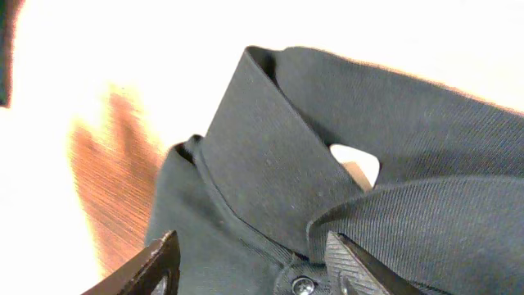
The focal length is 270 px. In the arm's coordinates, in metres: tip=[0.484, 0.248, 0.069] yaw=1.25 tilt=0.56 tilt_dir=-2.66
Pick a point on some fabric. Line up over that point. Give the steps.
Fabric: at (257, 191)
Spot straight below the gripper: (294, 212)
Gap right in the image ≈ -0.023 m
Gap up in the image ≈ 0.008 m
Image right, in the arm's axes = (cos(yaw), sin(yaw)) = (cos(1.25), sin(1.25)) = (0.315, 0.949)
Image up, in the arm's axes = (-sin(yaw), cos(yaw)) = (-0.949, 0.315)
Move = gap right × image right + gap up × image up = -0.023 × (0.315, 0.949) + 0.008 × (-0.949, 0.315) = (-0.015, -0.019) m
New position = tip + move = (0.484, 0.248) + (-0.015, -0.019) = (0.469, 0.229) m
Distance to move = √((-0.015)² + (-0.019)²) = 0.024 m
Lined up before moving (within 0.02 m)? 0.024 ≥ 0.02, so no
